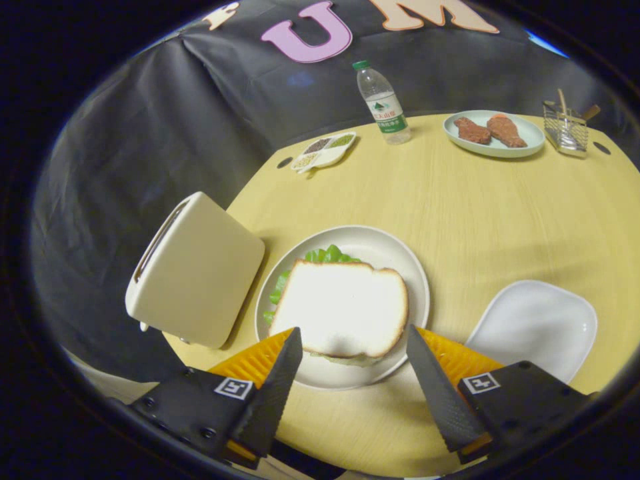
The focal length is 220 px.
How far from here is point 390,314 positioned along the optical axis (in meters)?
0.181

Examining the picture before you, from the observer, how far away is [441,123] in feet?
1.254

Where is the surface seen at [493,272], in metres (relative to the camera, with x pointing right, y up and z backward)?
(0.181, -0.038, -0.175)

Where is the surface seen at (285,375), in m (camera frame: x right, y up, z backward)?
(-0.023, -0.084, -0.098)

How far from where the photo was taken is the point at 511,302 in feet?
0.466

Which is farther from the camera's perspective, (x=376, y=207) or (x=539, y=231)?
(x=376, y=207)

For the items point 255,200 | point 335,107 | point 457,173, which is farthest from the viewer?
point 335,107

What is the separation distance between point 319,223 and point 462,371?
0.318m

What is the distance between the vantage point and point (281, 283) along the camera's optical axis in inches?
10.95

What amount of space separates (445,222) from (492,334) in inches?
6.61

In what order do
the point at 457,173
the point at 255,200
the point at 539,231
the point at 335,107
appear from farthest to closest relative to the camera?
the point at 335,107
the point at 255,200
the point at 457,173
the point at 539,231

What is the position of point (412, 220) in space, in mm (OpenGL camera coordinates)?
(122, 31, -272)

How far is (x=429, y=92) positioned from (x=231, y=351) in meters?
0.831

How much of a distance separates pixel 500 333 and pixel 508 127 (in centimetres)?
41.8

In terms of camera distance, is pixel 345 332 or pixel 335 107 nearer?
pixel 345 332

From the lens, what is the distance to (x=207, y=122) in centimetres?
71.9

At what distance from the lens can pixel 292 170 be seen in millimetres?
561

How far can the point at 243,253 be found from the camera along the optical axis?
1.066 ft

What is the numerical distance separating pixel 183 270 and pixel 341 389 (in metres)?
0.245

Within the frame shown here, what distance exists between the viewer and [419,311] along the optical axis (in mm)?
180

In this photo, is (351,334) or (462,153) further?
(462,153)

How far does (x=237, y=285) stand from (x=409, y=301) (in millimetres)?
245

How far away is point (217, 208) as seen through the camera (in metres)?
0.290
